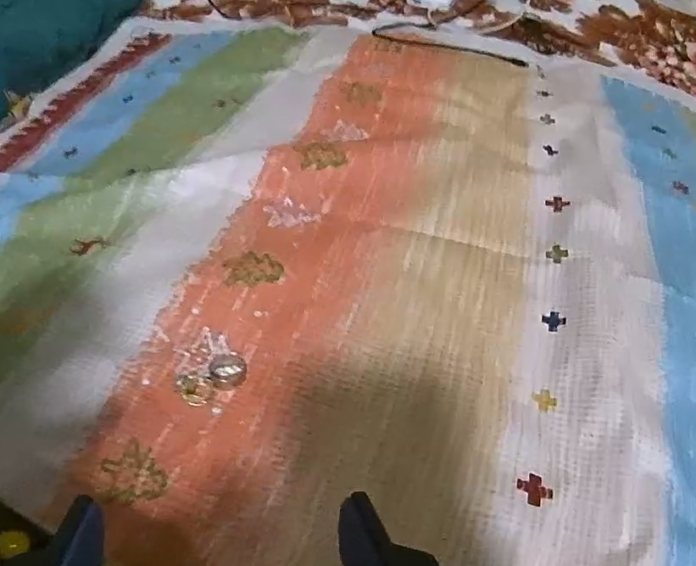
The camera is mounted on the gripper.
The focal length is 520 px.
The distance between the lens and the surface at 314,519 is 8.6 in.
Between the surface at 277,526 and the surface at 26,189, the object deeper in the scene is the surface at 26,189.
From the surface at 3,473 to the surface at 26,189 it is 12.2 in.
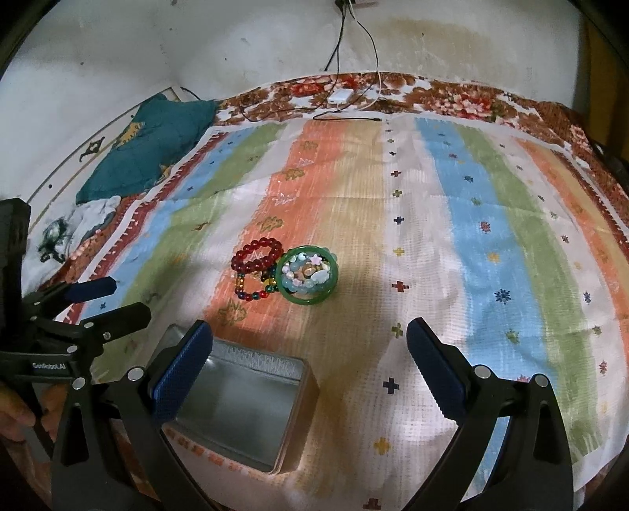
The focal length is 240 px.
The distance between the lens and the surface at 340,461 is 5.8 in.
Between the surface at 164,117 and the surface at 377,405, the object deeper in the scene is the surface at 164,117.
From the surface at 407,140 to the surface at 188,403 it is 25.0 in.
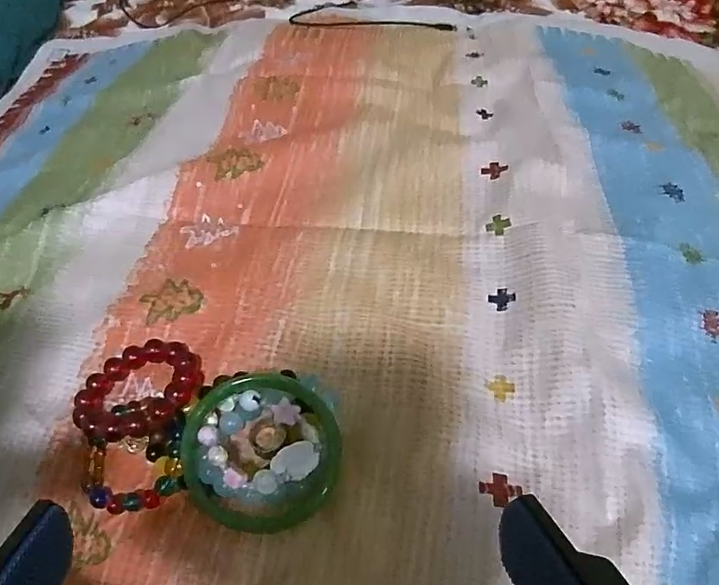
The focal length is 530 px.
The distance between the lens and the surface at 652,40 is 22.8 in.
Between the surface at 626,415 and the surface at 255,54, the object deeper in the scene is the surface at 255,54.
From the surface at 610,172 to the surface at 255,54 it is 15.3 in.
